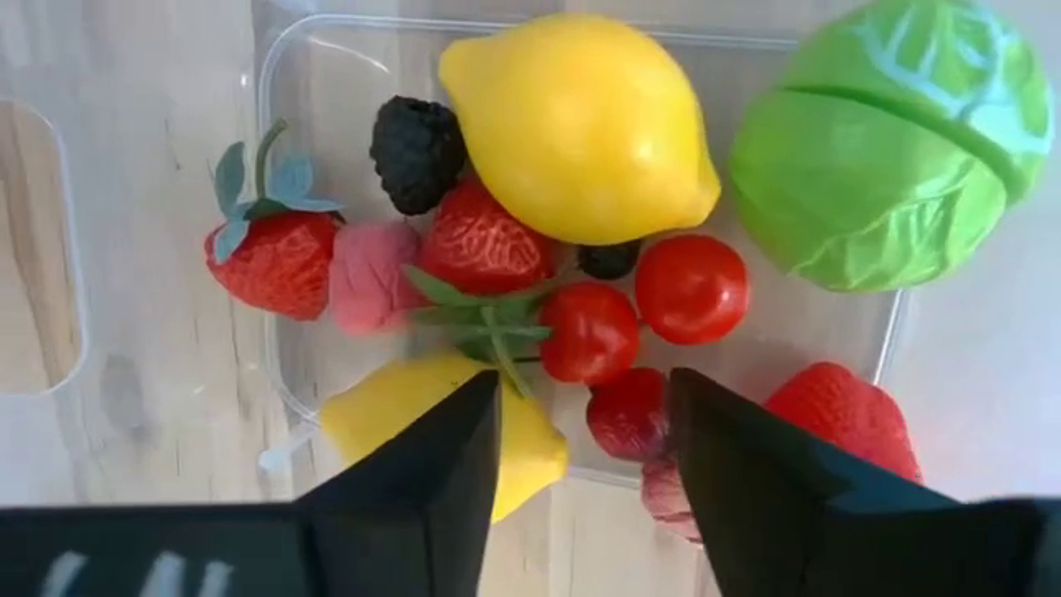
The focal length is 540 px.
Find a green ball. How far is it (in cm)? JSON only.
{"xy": [887, 151], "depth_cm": 8.9}
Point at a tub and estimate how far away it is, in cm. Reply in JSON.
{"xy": [274, 100], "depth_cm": 14.9}
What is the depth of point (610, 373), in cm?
12.5
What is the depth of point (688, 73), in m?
0.127
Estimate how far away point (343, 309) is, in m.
0.130
